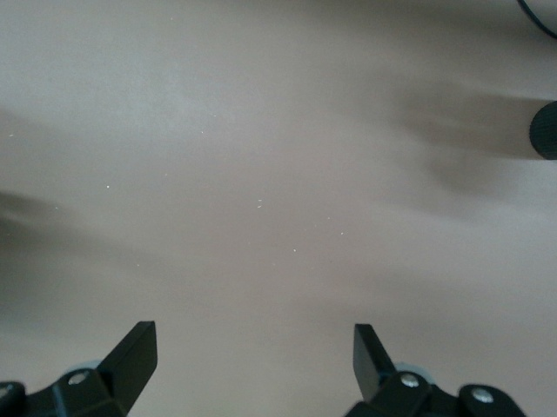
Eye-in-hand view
Tell me how far into the scene the spot at pixel column 193, row 41 sits, measured from the camera. (in metres) Answer in JSON. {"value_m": 0.548}
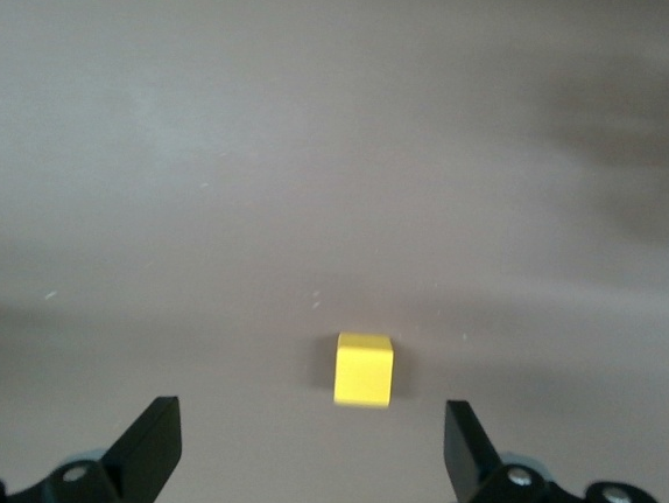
Tell me how far into the scene the spot at pixel column 533, row 273 sits, measured from the camera. (in metres) Answer in JSON. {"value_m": 0.428}
